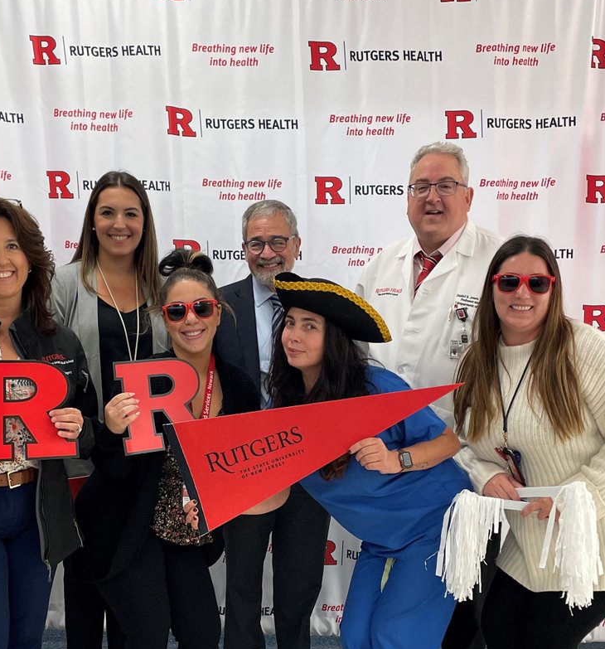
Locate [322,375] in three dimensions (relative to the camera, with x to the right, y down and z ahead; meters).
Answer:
(0.06, 0.15, 2.32)

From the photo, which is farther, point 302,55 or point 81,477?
point 302,55

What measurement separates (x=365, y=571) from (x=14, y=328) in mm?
1333

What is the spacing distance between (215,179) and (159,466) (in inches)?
65.2

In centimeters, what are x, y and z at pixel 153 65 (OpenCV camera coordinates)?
(-66, -114, 350)

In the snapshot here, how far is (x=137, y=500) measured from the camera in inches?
88.4

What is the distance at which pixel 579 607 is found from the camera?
224 centimetres

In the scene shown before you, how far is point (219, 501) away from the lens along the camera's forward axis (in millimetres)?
2130

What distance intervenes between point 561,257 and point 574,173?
0.37 meters

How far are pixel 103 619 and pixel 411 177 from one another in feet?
6.55

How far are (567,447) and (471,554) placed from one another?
0.41 meters

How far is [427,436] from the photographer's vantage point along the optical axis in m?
2.38

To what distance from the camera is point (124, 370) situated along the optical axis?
214 centimetres

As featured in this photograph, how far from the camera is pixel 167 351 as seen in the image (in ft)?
8.51

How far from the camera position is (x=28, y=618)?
2.08 meters

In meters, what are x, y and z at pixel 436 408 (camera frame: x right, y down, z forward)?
(0.47, 0.30, 2.81)

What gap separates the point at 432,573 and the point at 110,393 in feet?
4.00

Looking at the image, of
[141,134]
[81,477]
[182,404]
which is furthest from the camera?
[141,134]

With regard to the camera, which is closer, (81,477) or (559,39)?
(81,477)

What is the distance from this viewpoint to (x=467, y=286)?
300 centimetres

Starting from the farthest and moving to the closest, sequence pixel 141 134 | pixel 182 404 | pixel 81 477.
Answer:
pixel 141 134 → pixel 81 477 → pixel 182 404

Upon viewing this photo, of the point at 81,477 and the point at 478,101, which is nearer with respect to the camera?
the point at 81,477

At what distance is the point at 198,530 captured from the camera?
2.25m
